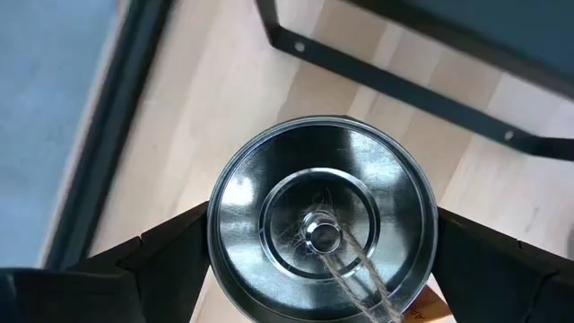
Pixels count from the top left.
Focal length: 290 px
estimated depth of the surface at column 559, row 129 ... 0.217m.
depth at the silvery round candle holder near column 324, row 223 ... 0.088m.
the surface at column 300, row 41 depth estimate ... 0.207m.
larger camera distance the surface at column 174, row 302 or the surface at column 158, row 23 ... The surface at column 158, row 23.
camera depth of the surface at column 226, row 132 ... 0.218m.
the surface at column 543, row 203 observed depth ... 0.224m.
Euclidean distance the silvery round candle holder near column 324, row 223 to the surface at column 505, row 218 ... 0.212m.
